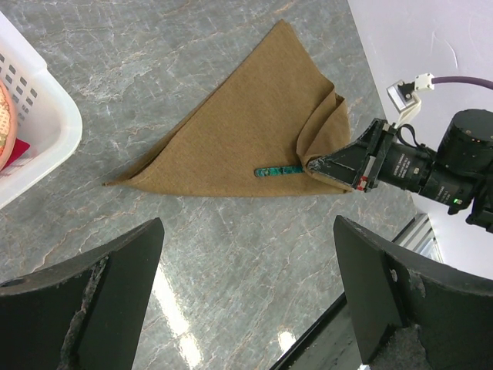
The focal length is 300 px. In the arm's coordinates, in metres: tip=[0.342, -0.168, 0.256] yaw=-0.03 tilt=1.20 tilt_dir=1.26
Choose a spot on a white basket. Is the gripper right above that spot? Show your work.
White basket: pixel (50, 121)
Going straight down, the gripper lands at: (123, 242)
Gap right in the picture ≈ -0.087 m
Gap up in the picture ≈ 0.091 m
Picture right, in the arm's axes = (cos(yaw), sin(yaw)) = (cos(-0.03), sin(-0.03)) = (1.000, -0.030)
Picture up, in the arm's axes = (-sin(yaw), cos(yaw)) = (0.030, 1.000)
Move = gap right · picture right + gap up · picture up = -0.087 · (1.000, -0.030) + 0.091 · (0.030, 1.000) = (-0.084, 0.094) m
Goal = tip + move = (0.342, -0.168) + (-0.084, 0.094) = (0.258, -0.074) m
Length of the move = √((-0.084)² + 0.094²) = 0.126 m
Lined up (within 0.02 m)? 0.126 ≥ 0.02, so no
